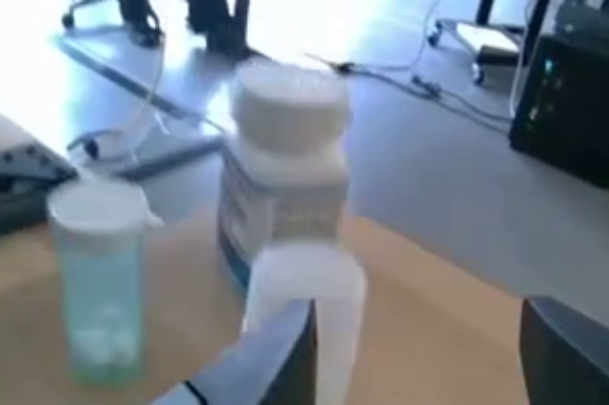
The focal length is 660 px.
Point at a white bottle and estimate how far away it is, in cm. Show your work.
Position in the image: (283, 156)
Endpoints: (224, 171), (346, 181)
Span in the image = √((346 - 224)² + (181 - 171)²) = 122 px
Physical span ≈ 4.4 cm
Distance from the camera = focal length · physical span / span in the image = 660 · 4.4 / 122 = 23.8 cm
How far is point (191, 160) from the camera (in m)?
2.295
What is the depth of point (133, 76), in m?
2.770
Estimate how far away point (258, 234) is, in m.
0.237
